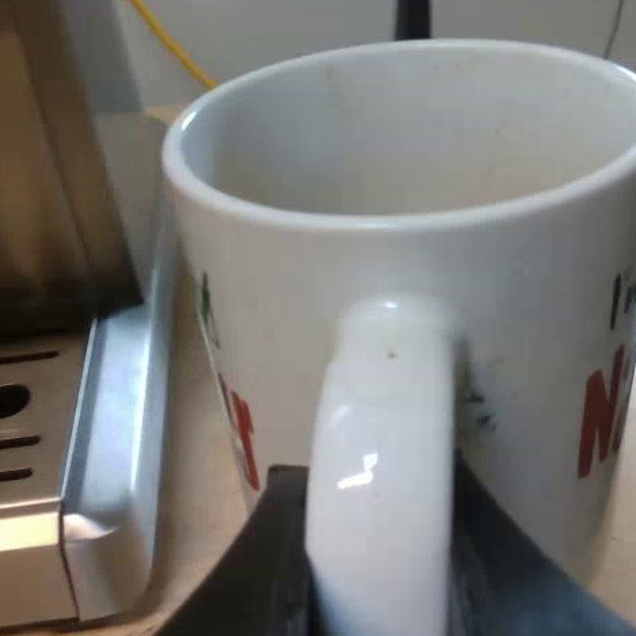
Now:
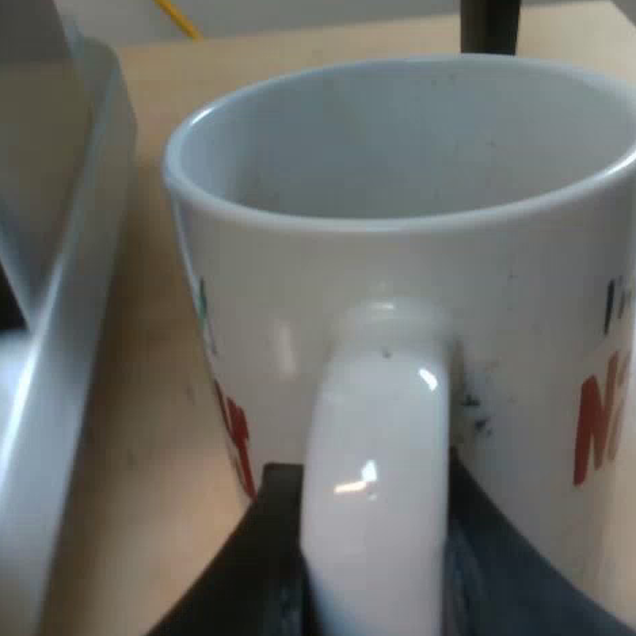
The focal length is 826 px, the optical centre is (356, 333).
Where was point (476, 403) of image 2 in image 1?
moved
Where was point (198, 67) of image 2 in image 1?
hidden
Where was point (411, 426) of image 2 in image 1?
moved
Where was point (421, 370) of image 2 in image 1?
moved
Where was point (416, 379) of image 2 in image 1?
moved
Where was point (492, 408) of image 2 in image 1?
moved
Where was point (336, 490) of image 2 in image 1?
moved
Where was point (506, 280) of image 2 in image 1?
moved
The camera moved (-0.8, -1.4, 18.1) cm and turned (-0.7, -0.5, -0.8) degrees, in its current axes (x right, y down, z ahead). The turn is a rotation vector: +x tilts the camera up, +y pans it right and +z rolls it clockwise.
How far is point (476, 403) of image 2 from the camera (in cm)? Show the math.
In image 1: it moved, so can't triangulate
Depth ≈ 13.2 cm
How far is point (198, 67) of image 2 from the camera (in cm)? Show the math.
In image 1: hidden, so can't triangulate
Depth ≈ 44.5 cm
